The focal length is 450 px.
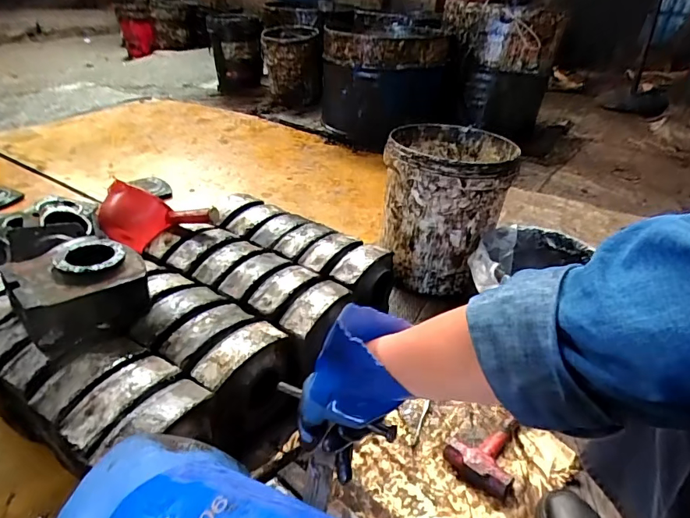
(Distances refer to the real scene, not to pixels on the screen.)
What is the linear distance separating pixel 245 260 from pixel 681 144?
1.820 metres

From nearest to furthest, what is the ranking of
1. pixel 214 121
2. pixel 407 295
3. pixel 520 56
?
pixel 407 295, pixel 520 56, pixel 214 121

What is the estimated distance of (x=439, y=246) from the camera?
0.989 metres

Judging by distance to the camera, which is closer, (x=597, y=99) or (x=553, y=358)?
(x=553, y=358)

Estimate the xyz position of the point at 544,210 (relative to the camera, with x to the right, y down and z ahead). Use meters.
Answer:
(0.629, -0.153, 1.415)

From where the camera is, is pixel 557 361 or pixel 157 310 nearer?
pixel 557 361

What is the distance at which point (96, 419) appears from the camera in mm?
569

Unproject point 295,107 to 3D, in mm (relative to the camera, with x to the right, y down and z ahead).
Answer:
(-219, -677, 2004)

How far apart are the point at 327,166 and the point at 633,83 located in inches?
64.81

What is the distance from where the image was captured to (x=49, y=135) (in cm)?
167.4

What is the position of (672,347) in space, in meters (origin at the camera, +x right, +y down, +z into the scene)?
(0.167, 0.045, 0.229)

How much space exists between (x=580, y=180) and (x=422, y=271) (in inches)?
35.00

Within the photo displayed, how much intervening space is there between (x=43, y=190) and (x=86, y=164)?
0.190 m

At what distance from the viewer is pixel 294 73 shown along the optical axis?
195.8 centimetres

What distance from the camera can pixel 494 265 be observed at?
879mm

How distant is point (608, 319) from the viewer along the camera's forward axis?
0.835ft

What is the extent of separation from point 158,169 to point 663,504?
151.6 cm

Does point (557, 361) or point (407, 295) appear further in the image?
point (407, 295)

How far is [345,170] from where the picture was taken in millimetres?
1562

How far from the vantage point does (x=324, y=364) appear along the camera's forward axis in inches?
18.40

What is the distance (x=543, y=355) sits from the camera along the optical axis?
11.32 inches

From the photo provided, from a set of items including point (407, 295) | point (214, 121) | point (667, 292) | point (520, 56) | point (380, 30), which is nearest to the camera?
point (667, 292)

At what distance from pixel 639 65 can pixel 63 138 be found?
257.5 cm
